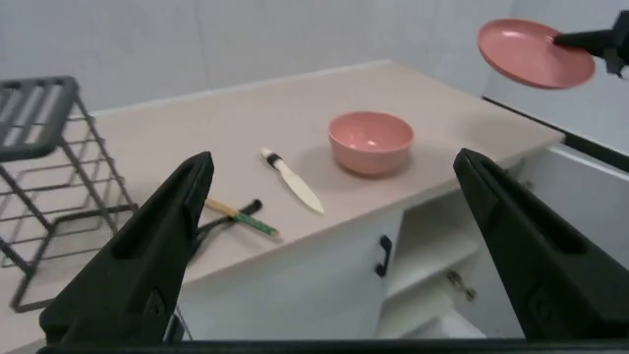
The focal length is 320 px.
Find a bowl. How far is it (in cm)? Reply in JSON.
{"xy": [370, 141], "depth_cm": 62.5}
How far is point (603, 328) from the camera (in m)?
0.065
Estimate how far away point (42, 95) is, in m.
0.326
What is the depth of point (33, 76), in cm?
67.6
